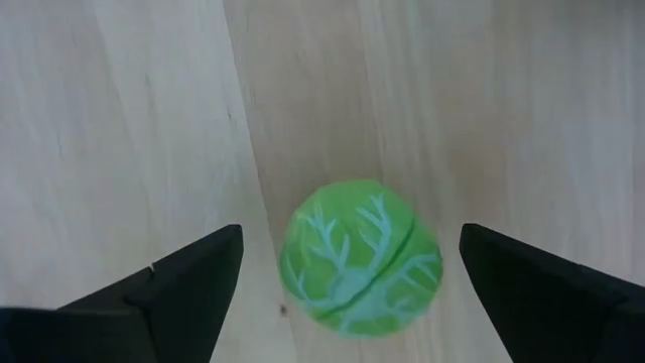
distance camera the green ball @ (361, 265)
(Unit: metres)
0.090

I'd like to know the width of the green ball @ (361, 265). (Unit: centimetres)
4.3

